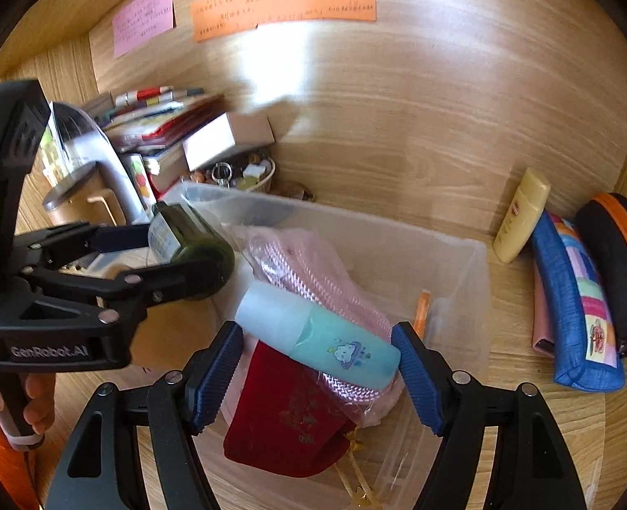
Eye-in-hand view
Order pixel (99, 211) and pixel (372, 325) by distance to the camera: which is closest?
(A) pixel (99, 211)
(B) pixel (372, 325)
(B)
distance camera pixel (459, 126)
(A) 0.042m
(B) 0.091m
(C) 0.196m
(C)
Please report the distance between the lens and pixel (402, 437).
(A) 0.225m
(B) 0.070m
(C) 0.125m
(C)
Which is the more faraway one, pixel (188, 399) or pixel (282, 270)?
(A) pixel (188, 399)
(B) pixel (282, 270)
(B)
What's the z-distance of pixel (457, 157) from the camera?
(A) 0.021m
(B) 0.046m
(C) 0.100m
(D) 0.218m
(D)
I'm wondering how far pixel (402, 437) is from pixel (282, 270).
(A) 0.558m
(B) 0.130m
(C) 0.269m
(D) 0.063m
(B)
